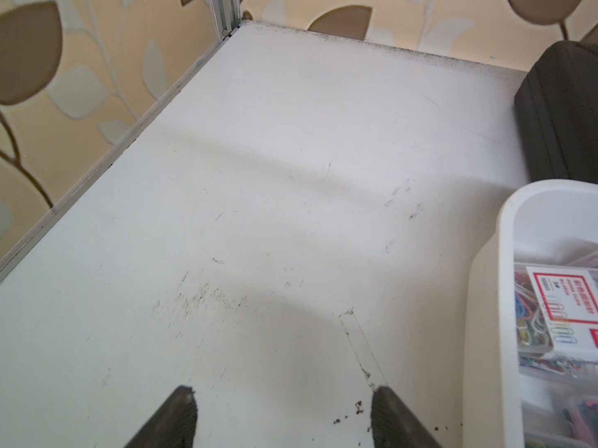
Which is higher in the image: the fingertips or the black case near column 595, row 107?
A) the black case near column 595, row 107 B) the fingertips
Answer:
A) the black case near column 595, row 107
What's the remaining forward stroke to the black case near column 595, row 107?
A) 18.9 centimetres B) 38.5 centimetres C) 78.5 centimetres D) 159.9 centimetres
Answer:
A) 18.9 centimetres
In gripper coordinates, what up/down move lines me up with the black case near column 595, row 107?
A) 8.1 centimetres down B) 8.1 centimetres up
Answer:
B) 8.1 centimetres up
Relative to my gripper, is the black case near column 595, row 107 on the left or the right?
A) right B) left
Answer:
A) right
